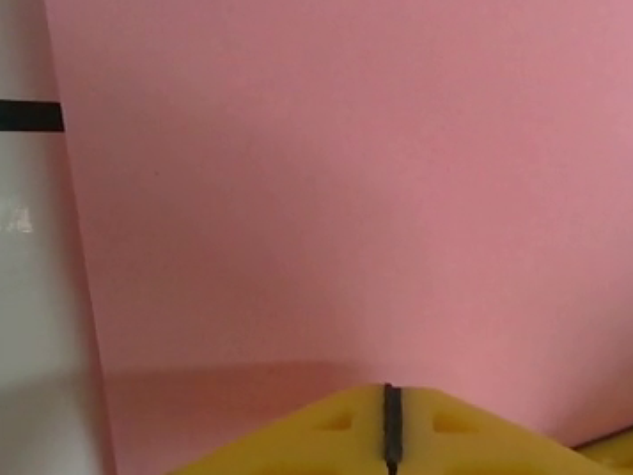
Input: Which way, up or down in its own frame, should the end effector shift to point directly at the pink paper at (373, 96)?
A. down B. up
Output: B.
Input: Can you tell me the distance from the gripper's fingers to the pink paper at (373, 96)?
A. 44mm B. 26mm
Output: A.
